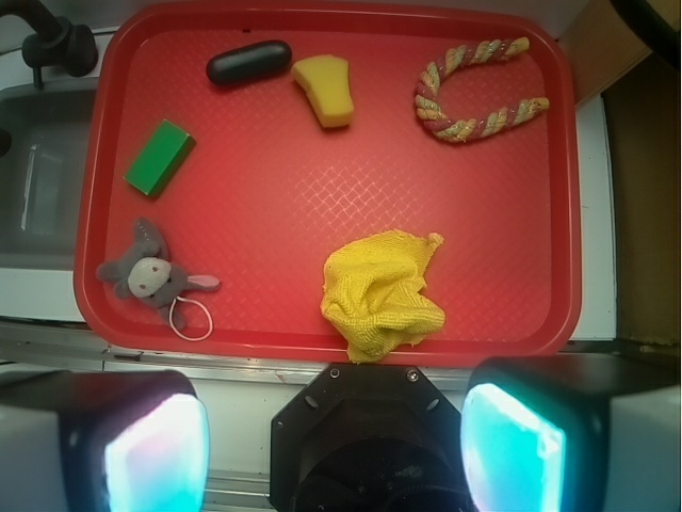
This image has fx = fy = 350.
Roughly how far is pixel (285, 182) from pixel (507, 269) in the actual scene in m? 0.199
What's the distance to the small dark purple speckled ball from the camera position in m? Not in view.
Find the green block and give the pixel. (159, 157)
